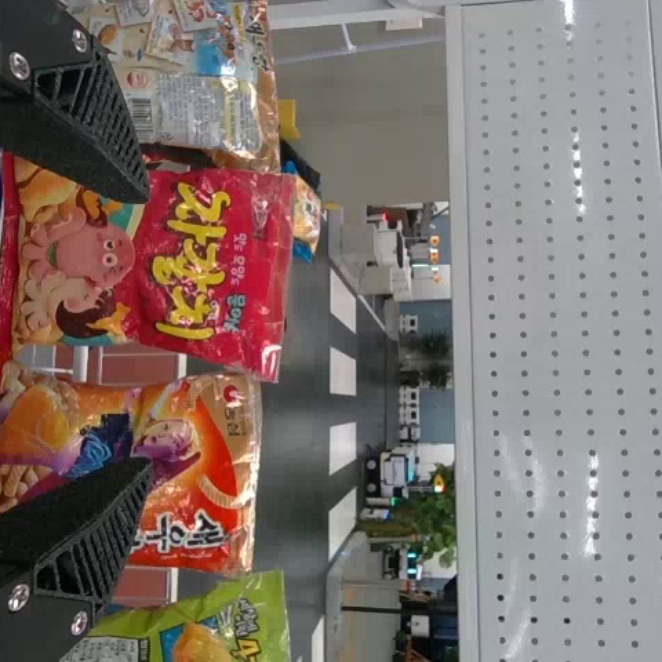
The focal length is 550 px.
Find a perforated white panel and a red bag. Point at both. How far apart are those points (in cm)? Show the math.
Perforated white panel: pixel (577, 331), depth ≈ 44.4 cm
Red bag: pixel (211, 269), depth ≈ 43.5 cm
Offset in the image plane ≈ 30.0 cm
Depth offset = 44.4 - 43.5 = 0.9 cm
Total distance = sqrt(offset in the image plane^2 + depth offset^2) = sqrt(30.0^2 + 0.9^2) = 30.0 cm
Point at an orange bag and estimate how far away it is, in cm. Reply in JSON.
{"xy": [197, 469], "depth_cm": 41.5}
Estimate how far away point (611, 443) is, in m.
0.429
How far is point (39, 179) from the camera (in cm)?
42.7
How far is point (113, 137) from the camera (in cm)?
13.3
